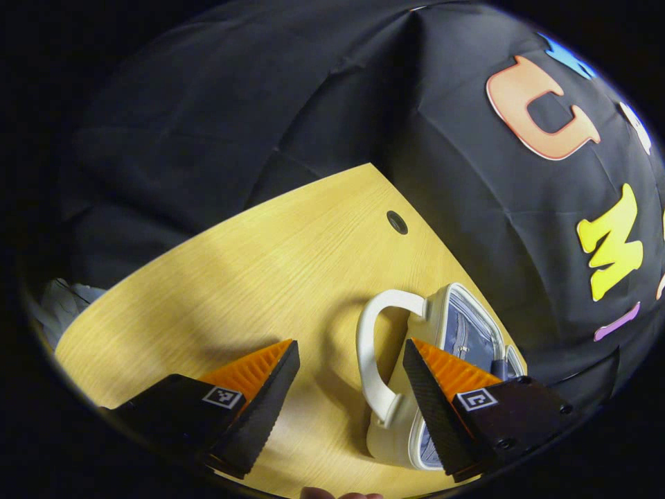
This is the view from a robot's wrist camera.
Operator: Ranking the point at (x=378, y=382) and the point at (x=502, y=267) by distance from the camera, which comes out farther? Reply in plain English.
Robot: It's the point at (x=502, y=267).
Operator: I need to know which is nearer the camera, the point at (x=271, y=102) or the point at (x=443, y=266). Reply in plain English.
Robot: The point at (x=271, y=102) is in front.
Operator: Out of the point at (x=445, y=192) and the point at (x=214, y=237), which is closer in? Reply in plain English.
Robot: The point at (x=214, y=237) is closer.
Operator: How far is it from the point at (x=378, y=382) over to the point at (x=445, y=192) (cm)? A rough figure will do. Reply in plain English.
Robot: Close to 43 centimetres.
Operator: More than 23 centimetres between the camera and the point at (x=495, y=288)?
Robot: yes
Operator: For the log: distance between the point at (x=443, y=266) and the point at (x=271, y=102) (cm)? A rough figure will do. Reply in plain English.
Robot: Estimated: 48 centimetres.
